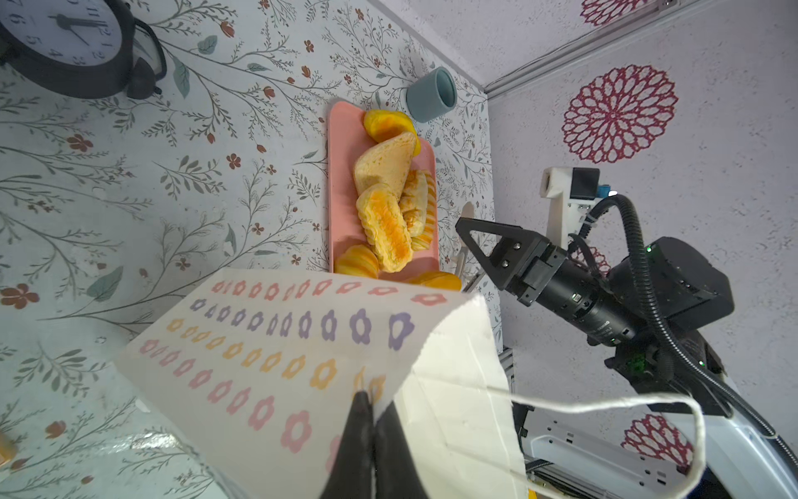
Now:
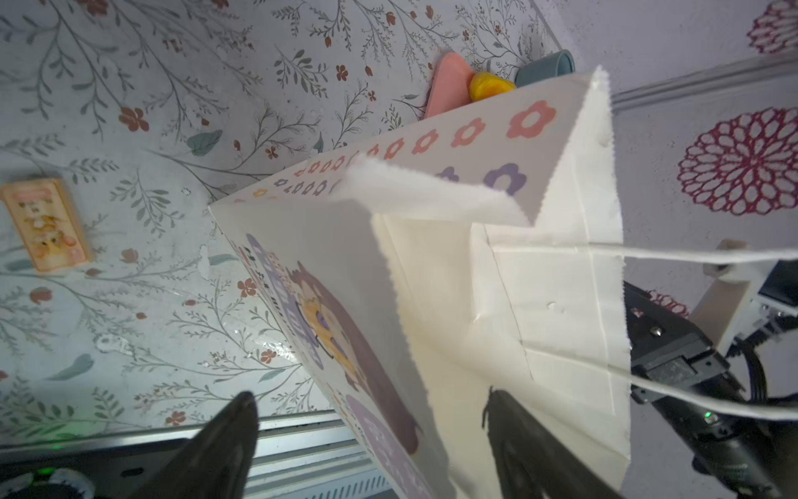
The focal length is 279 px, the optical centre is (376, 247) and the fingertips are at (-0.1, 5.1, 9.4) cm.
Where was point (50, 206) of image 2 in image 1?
out of view
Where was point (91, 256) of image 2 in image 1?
[10, 451]
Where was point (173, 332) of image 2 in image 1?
[128, 478]
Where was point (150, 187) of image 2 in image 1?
[59, 353]
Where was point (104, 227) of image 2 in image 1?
[18, 414]
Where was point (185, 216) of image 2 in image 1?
[107, 363]
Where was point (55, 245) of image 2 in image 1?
out of view
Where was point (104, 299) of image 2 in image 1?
[39, 483]
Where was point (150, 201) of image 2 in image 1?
[63, 367]
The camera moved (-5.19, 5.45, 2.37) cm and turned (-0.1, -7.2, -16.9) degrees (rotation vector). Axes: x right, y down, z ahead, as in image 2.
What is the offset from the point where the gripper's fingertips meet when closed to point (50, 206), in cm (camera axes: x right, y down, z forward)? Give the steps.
Same point in image 1: out of view, so can't triangulate
Estimated depth: about 19.6 cm
Right of the camera: about -23.0 cm
Down from the camera: about -2.7 cm
Offset = (right, down, depth) - fingertips = (-23.0, -2.7, 19.6) - (-0.1, 5.1, 9.4) = (-22.9, -7.8, 10.2) cm
Would the fingertips close on that exact spot? no
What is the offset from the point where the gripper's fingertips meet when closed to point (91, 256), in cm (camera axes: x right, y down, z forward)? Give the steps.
Same point in image 1: (10, 451)
Lens distortion: small, but non-square pixels can throw off triangulation
Estimated depth: about 21.2 cm
Right of the camera = (x - centre x) * depth / focal length = (91 - 376) * 21.2 / 279 = -21.7 cm
Down from the camera = (y - centre y) * depth / focal length = (256 - 247) * 21.2 / 279 = 0.7 cm
Offset = (right, down, depth) - fingertips = (-21.7, 0.7, 21.2) - (-0.1, 5.1, 9.4) = (-21.6, -4.4, 11.8) cm
Would the fingertips close on that exact spot? no
